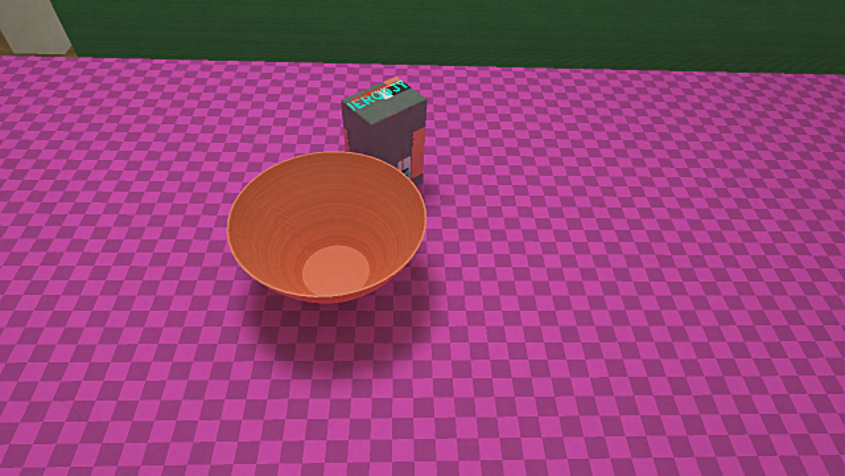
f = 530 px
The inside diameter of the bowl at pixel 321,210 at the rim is 13 cm.
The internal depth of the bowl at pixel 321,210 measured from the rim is 6 cm.
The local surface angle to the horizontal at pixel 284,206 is 57°.
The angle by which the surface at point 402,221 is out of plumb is 32°.
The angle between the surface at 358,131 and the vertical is 0°.
